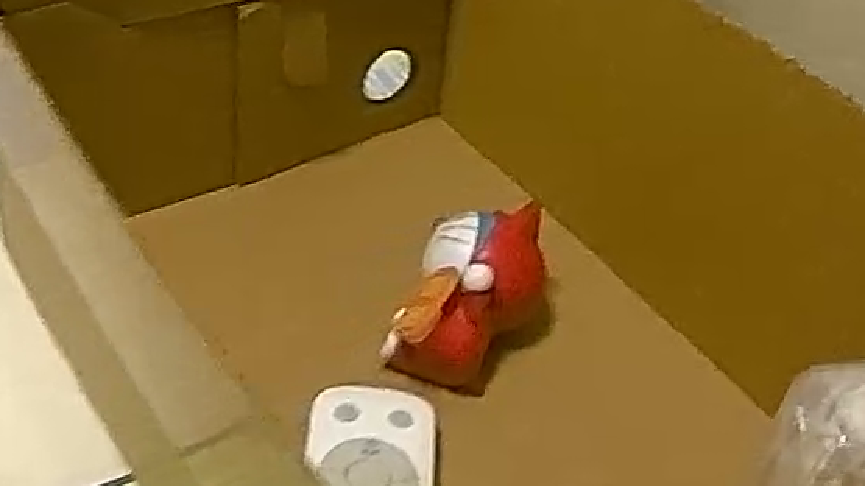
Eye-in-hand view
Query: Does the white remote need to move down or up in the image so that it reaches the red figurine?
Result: up
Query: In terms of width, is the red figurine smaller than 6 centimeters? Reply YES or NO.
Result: YES
